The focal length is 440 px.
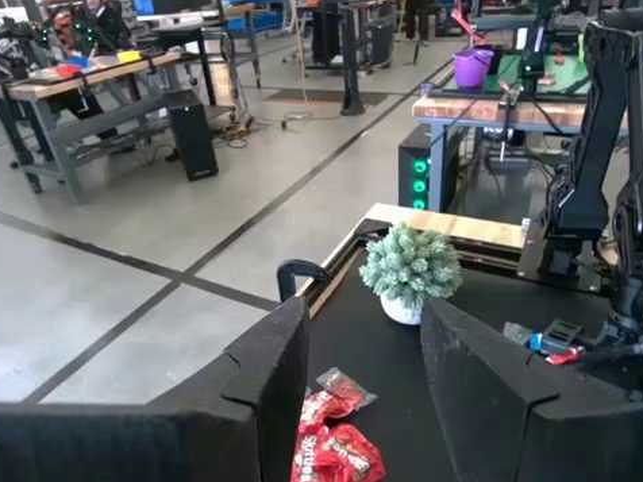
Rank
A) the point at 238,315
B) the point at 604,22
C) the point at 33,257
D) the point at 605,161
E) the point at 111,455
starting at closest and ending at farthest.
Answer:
1. the point at 111,455
2. the point at 604,22
3. the point at 605,161
4. the point at 238,315
5. the point at 33,257

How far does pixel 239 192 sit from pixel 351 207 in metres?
0.897

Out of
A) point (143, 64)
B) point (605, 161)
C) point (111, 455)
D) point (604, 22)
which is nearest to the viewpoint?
point (111, 455)

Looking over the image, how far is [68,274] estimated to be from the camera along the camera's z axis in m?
2.543

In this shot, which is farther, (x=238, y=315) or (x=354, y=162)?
(x=354, y=162)

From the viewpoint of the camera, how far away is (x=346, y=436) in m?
0.522

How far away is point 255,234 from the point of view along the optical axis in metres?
2.775

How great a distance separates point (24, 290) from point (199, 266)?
962mm

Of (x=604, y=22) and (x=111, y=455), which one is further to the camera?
(x=604, y=22)

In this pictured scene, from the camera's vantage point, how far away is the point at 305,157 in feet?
12.573

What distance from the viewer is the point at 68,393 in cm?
178.3

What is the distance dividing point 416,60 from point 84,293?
18.081ft

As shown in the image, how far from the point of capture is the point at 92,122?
10.697ft

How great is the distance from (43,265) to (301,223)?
5.200 ft

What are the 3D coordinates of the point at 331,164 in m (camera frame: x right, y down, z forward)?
(0.085, -0.639, 3.640)

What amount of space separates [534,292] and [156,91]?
3.706 m

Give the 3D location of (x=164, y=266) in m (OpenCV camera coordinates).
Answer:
(-0.905, 0.148, 2.531)

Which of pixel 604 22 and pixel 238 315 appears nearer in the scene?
pixel 604 22

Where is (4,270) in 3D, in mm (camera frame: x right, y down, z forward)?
(-1897, 178, 2628)

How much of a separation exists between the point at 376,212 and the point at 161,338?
1432 mm

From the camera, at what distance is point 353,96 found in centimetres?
470.9

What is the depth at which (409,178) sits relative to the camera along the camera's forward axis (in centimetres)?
237.6

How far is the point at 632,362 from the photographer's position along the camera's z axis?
1.476ft
